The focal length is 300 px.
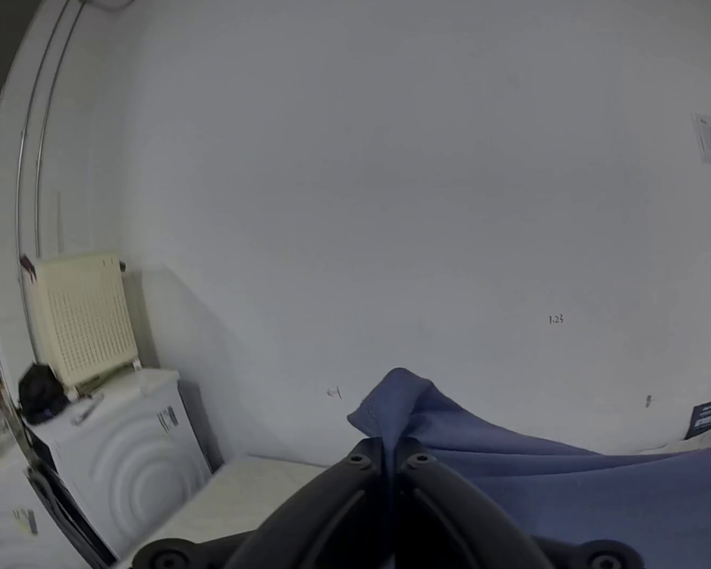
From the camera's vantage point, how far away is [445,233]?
72.5 centimetres

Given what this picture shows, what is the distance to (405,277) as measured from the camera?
775mm

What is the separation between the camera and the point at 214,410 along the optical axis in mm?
1115

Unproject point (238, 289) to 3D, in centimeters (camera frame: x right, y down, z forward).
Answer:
(-38.8, 1.2, 96.9)

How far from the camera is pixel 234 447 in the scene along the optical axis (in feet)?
3.657

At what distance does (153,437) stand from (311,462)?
575mm

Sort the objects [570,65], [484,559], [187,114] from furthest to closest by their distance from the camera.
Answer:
[187,114], [570,65], [484,559]

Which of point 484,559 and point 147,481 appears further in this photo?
point 147,481

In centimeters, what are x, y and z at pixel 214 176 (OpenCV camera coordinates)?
(-48.6, -37.3, 94.8)

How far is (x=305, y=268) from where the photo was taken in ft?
2.852

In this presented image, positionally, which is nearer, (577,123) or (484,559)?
(484,559)

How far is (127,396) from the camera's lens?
0.776 metres

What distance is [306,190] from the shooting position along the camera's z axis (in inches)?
32.92

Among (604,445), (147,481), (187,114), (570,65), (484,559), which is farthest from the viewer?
(187,114)

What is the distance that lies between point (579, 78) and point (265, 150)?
36.20 inches

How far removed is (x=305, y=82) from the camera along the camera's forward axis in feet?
2.589

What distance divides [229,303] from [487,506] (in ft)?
3.419

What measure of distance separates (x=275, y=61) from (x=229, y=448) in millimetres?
1485

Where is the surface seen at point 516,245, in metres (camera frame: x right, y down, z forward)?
(0.388, -0.099, 0.669)

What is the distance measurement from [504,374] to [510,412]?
0.122 metres

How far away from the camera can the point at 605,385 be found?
0.614 metres

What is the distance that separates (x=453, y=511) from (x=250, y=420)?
3.848 ft
